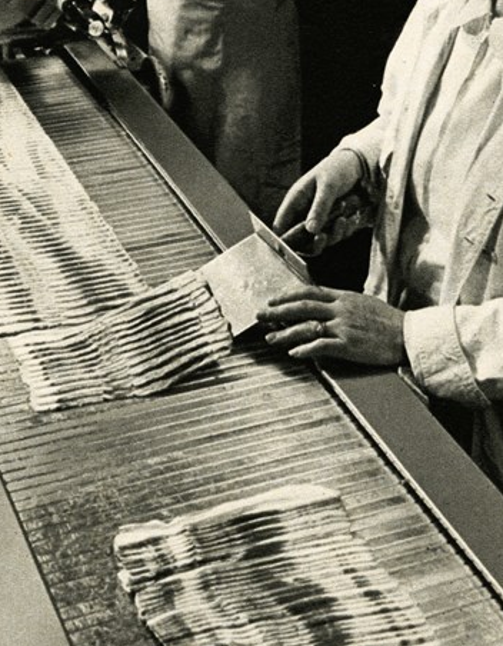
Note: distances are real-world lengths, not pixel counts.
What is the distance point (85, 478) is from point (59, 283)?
1.51 feet

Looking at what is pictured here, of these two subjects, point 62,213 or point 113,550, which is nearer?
point 113,550

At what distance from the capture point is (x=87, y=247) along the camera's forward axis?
2.24m

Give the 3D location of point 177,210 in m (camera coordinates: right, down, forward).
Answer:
(-0.12, -0.19, 2.37)

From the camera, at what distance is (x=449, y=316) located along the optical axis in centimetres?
201

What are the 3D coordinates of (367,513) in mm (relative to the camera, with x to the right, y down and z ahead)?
(139, 227, 1731)

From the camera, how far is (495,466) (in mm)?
2189

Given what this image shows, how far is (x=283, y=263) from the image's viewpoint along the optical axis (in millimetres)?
2107

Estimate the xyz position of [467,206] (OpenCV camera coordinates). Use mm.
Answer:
(319, -172, 2106)

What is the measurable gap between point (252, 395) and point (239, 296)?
0.19m

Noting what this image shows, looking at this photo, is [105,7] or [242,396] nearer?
[242,396]

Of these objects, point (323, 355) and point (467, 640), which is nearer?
point (467, 640)

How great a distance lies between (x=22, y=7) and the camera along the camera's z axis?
243 cm

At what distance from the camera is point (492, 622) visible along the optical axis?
158 centimetres

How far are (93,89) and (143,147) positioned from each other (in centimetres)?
28

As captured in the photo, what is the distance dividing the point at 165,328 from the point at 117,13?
2.10 ft

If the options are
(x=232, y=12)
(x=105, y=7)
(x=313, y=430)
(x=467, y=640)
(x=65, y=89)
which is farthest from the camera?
(x=232, y=12)

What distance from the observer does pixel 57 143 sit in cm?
253

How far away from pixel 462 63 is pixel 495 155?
0.66ft

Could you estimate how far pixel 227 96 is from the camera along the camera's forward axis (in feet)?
13.4

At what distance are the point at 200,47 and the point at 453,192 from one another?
6.49 feet

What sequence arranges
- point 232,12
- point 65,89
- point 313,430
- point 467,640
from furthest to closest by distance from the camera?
point 232,12
point 65,89
point 313,430
point 467,640

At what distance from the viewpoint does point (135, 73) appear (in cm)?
357
